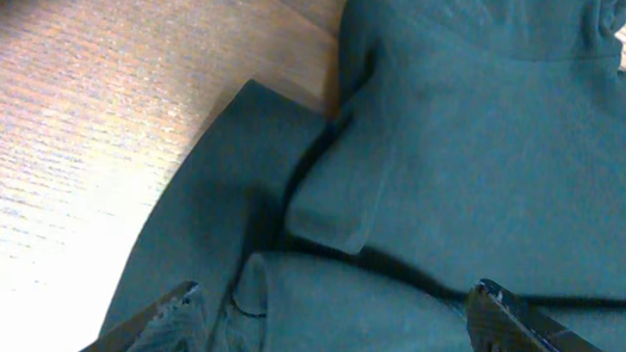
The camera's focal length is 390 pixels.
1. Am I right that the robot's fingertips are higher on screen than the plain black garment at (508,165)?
No.
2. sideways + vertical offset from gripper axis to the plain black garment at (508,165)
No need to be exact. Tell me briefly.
Move 11 centimeters right and 4 centimeters down.
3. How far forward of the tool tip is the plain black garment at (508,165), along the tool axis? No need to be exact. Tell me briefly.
16 centimeters ahead.
